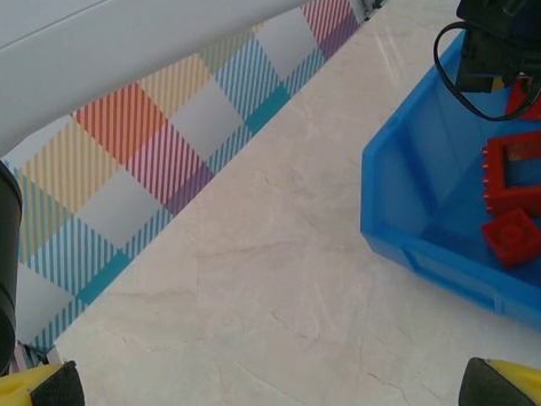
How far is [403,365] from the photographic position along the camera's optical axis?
33.3 centimetres

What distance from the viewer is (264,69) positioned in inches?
26.48

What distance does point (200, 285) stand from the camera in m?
0.487

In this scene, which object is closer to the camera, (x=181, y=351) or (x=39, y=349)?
(x=181, y=351)

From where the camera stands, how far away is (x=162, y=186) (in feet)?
2.084

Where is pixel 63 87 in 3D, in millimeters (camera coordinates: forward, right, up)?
(129, -60, 33)

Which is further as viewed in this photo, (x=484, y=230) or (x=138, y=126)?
(x=138, y=126)

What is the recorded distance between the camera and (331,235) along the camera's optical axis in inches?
17.50

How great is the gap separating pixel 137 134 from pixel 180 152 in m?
0.068

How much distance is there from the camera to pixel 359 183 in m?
0.469

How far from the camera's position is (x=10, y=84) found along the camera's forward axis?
12.2 centimetres

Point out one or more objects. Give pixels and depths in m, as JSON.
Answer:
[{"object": "blue container", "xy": [407, 251], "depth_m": 0.329}]

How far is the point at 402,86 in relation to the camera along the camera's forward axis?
53.2 centimetres

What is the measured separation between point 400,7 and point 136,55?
0.602 m

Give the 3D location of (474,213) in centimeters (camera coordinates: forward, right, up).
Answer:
(38.0, 17.2, -0.9)

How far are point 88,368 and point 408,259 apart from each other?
14.61 inches

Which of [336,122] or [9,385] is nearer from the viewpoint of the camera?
[9,385]

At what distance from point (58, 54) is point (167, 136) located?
0.498m
